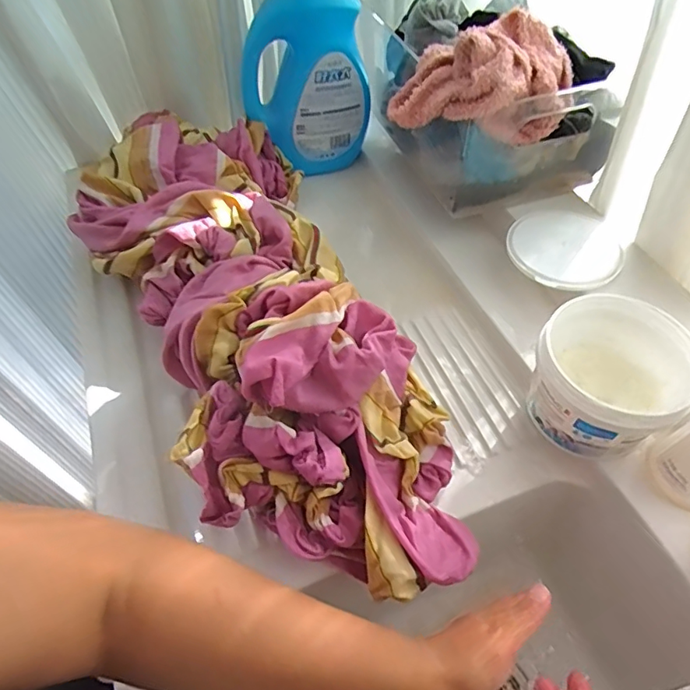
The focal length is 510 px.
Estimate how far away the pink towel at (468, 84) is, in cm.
52.3
